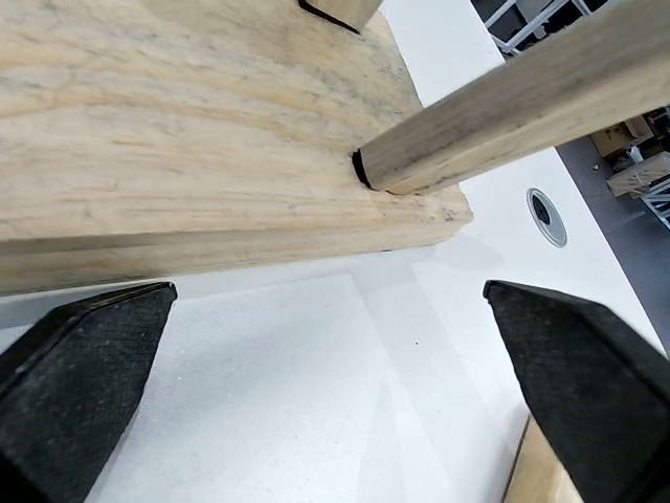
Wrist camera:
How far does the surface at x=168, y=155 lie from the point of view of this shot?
approximately 7.9 centimetres
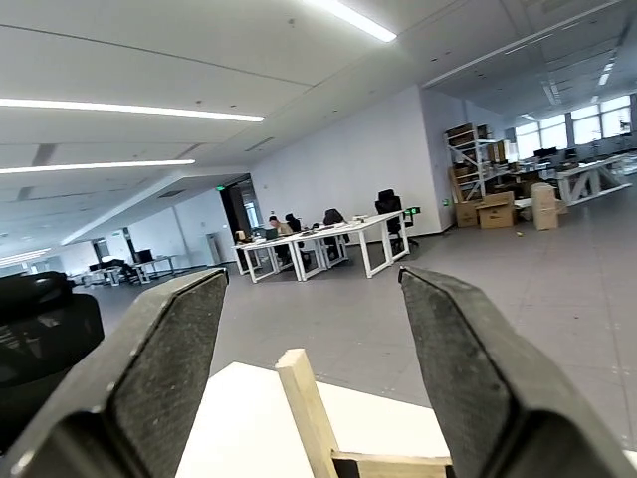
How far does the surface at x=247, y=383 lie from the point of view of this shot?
approximately 71.3 centimetres
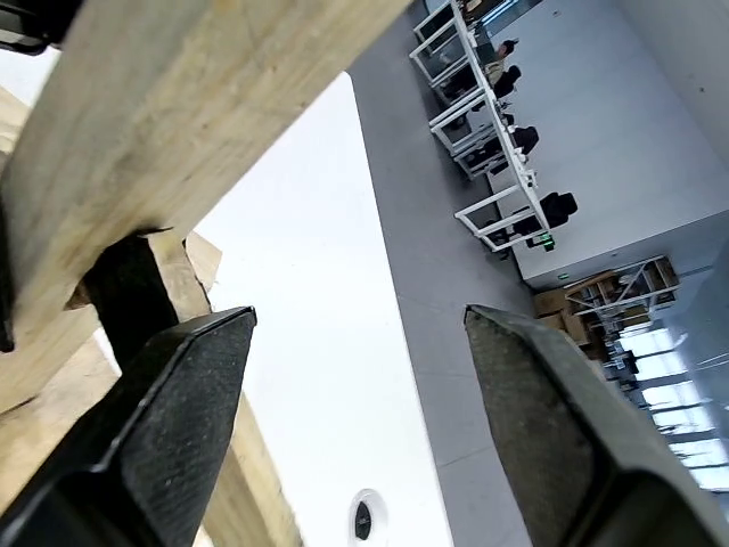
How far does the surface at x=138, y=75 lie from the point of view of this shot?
approximately 5.8 centimetres
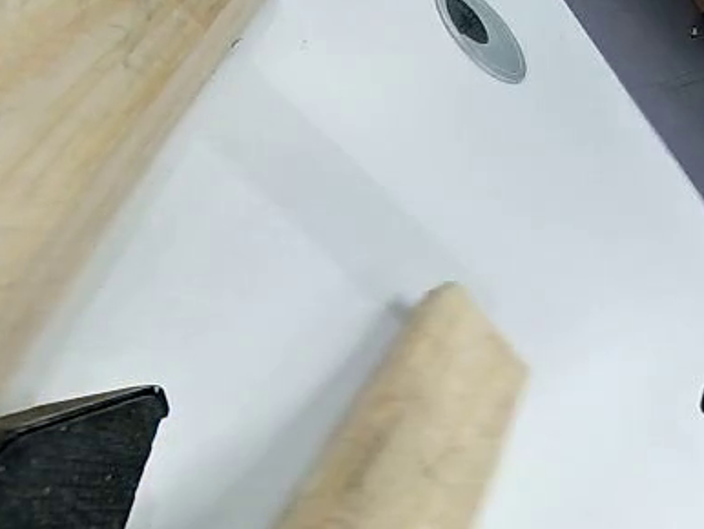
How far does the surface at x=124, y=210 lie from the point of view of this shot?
approximately 14.0 centimetres
